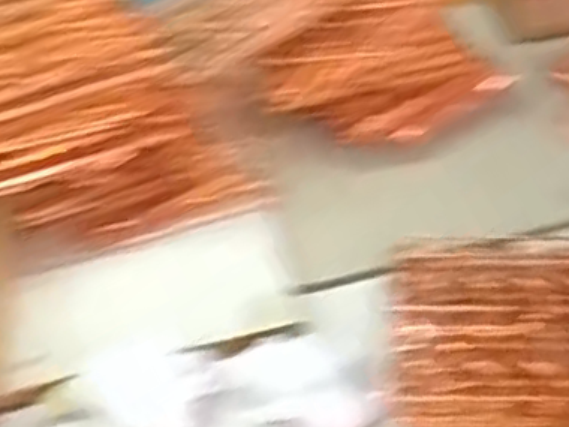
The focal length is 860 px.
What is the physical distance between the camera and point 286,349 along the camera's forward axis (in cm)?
66.3

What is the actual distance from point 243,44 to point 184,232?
0.18 metres

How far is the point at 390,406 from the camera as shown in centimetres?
62.8

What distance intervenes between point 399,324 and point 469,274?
75 millimetres

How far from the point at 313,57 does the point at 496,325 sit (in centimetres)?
30.8

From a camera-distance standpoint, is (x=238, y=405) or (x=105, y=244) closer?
(x=238, y=405)

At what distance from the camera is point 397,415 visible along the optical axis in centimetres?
62.3

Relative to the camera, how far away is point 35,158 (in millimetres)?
768

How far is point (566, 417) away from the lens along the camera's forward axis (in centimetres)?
60.8

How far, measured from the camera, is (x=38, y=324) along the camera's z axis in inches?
31.49

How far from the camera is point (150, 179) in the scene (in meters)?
0.81

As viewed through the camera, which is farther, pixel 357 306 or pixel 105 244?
pixel 105 244

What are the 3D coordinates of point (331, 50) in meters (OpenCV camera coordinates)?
(0.045, -0.153, 0.803)

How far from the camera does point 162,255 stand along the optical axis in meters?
0.81

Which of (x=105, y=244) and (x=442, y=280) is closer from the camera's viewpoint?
(x=442, y=280)

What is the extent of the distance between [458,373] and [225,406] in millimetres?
173

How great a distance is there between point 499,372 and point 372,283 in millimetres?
125

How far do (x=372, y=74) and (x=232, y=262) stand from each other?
215mm

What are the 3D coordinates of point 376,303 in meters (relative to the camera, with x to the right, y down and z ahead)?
(0.074, 0.071, 0.689)

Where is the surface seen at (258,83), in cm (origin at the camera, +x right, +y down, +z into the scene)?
(-2.4, -12.7, 84.3)

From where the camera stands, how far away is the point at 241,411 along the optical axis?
0.65 m
